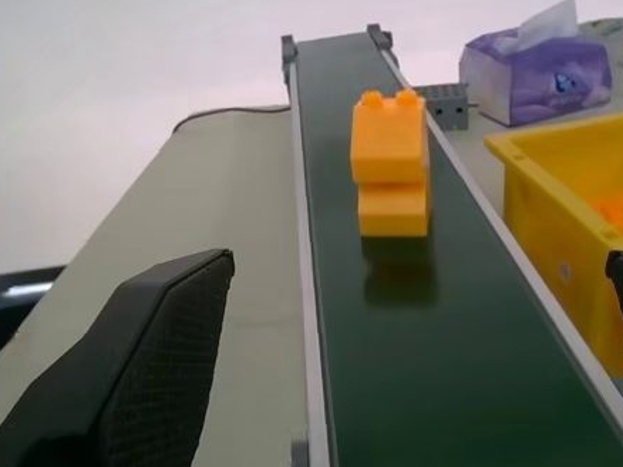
Depth of the block at 390,154 from the viewer in metres? Answer: 0.235 metres.
Hey, how wide's the block at 390,154 in metres? Answer: 0.031 metres.
Looking at this photo, what's the depth of the yellow bin in metres? Answer: 0.352 metres.
